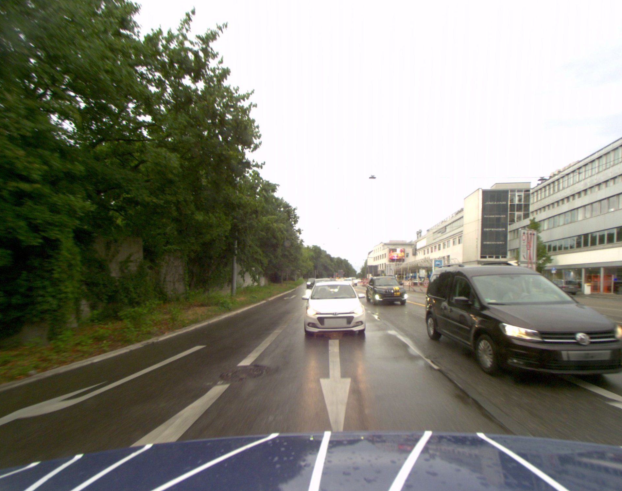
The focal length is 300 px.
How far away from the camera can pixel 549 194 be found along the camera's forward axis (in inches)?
1953

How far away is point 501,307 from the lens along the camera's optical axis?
559 centimetres

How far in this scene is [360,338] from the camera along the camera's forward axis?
7983 mm

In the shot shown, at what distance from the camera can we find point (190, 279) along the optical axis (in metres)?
20.8

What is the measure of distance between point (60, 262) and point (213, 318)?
625 cm

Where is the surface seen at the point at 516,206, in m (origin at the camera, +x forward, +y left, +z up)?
(55.17, -38.92, 7.15)

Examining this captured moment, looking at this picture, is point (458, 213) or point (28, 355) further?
point (458, 213)

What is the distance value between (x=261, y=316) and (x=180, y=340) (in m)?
5.12

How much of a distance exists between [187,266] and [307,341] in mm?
15093

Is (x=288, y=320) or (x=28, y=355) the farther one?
(x=288, y=320)

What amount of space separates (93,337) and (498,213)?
63898 mm

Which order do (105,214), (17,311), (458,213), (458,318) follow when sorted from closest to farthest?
(458,318) → (17,311) → (105,214) → (458,213)

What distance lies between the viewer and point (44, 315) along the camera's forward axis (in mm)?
7010

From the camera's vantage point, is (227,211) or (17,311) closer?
(17,311)

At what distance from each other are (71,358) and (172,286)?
992 centimetres

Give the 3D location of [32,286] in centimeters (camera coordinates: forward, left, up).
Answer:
(697, 617, -97)

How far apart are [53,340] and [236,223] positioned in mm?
11983

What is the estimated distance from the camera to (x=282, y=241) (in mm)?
32113

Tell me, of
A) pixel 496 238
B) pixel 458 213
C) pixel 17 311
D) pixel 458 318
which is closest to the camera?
pixel 458 318

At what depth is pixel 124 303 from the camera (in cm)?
1114

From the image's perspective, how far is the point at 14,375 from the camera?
5.55 metres

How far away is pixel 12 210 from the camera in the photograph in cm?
677

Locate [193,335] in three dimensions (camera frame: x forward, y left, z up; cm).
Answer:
(977, 384, -302)
